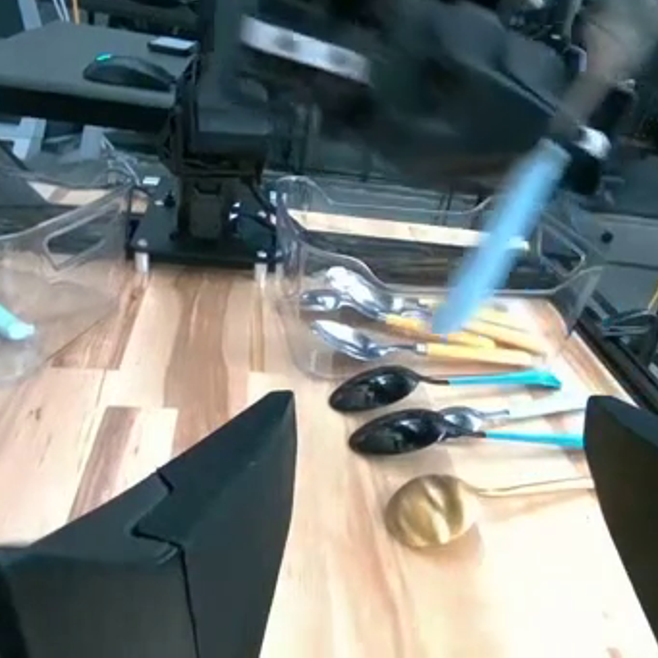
Question: In a sideways sweep starting at the far left edge of the camera view, does the gripper line up with the gold handle near x=508, y=357 before or after its current spot?
A. before
B. after
Answer: B. after

Question: From the camera's view, which way should the gold handle near x=508, y=357 not be slid if it is meant to get closer to the light-blue handle near x=14, y=330 sideways: left or right?
A. left
B. right
Answer: B. right

Question: If the photo were rotated a quarter turn clockwise, would the light-blue handle near x=14, y=330 end up nearer the bottom or top?
A. top
B. bottom
Answer: A. top

